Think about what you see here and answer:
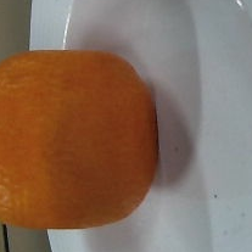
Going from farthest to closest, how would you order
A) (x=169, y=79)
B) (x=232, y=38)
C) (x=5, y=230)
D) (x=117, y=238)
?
(x=5, y=230) > (x=117, y=238) > (x=169, y=79) > (x=232, y=38)

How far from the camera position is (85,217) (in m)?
0.202

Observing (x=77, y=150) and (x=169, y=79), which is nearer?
(x=77, y=150)

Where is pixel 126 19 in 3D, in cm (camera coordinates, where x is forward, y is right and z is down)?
(22.2, 0.0, -4.2)

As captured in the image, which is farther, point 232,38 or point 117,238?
point 117,238

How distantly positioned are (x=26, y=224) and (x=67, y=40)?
3.27 inches

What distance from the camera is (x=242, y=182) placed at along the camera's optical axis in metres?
0.183

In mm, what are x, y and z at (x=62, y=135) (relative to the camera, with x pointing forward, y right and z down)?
(189, -20, 3)

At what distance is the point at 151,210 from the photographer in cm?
23.2

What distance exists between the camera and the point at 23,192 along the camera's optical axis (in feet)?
0.638

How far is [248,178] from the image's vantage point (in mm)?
180

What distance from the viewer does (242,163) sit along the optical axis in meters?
0.182

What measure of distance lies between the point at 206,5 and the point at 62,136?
6.4 centimetres

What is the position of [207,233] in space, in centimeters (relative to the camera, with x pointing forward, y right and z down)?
(20.4, 3.0, 3.9)

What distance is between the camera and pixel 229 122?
185 mm

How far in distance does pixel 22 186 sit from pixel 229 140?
70 mm

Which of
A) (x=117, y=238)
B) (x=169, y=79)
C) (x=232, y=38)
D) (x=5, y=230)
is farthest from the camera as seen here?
(x=5, y=230)

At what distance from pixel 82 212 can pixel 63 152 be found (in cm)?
2.4

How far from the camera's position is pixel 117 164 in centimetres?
20.0

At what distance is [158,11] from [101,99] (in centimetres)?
4.0

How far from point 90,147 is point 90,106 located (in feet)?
0.046

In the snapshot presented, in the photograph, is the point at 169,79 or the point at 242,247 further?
the point at 169,79

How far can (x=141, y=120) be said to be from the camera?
0.208 m
